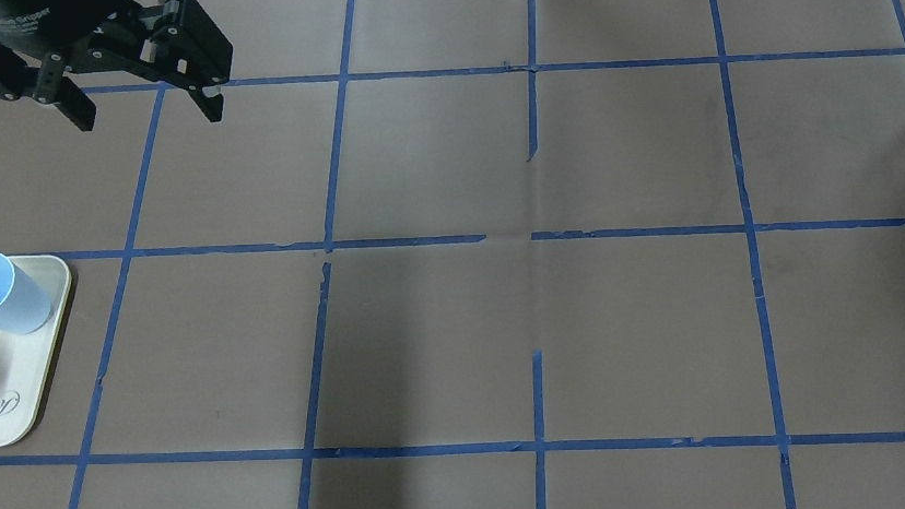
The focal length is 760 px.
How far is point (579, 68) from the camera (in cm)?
98.1
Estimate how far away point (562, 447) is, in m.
0.782
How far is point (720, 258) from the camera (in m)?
0.862
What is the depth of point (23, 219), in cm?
93.6
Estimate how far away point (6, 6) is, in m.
0.384
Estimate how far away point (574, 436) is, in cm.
78.8
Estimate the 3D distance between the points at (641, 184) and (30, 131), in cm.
78.5
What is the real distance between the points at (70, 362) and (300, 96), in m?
0.413
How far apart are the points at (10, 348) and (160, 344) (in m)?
0.170
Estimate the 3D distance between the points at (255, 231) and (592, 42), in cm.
48.6
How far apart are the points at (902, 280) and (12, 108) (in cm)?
110.9
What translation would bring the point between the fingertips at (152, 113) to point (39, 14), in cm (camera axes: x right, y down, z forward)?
1.0, -2.6, -14.3
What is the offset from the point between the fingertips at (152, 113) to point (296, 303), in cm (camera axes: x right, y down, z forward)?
0.6, 15.8, 32.9
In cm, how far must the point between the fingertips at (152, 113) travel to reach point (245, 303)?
37.1
